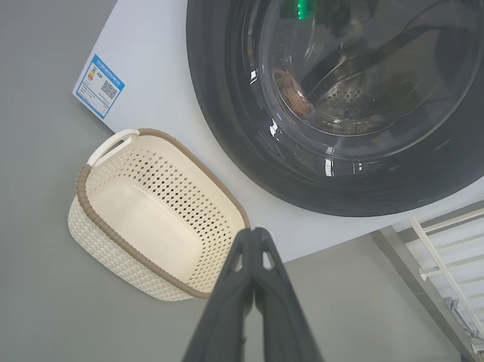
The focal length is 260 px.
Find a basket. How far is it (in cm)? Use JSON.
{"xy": [158, 218], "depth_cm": 53.6}
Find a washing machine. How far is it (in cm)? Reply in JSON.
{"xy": [369, 111], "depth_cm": 40.3}
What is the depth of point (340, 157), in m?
0.440
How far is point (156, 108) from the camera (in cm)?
46.0
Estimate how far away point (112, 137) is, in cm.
36.7
